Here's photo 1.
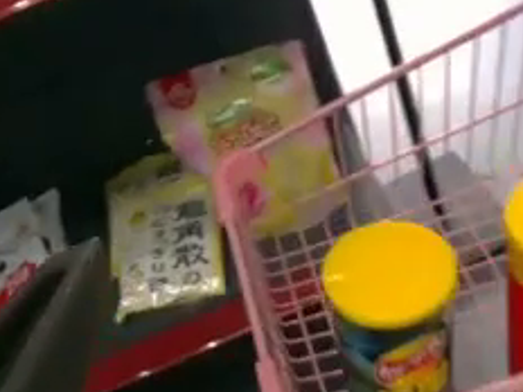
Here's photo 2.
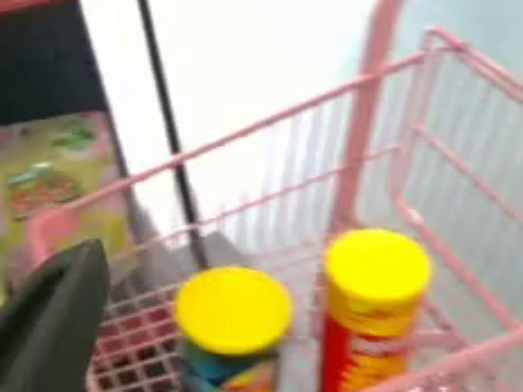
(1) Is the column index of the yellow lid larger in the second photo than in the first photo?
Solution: No.
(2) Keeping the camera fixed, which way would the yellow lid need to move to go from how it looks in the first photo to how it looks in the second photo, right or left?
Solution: Left.
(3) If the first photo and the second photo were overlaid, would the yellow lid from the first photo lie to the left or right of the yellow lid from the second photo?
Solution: Right.
